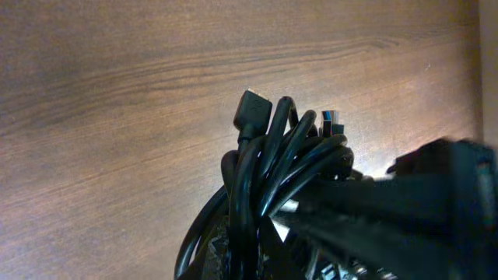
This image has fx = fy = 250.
Q1. How broad is the plug located at 251,120 in mm?
A1. 15 millimeters

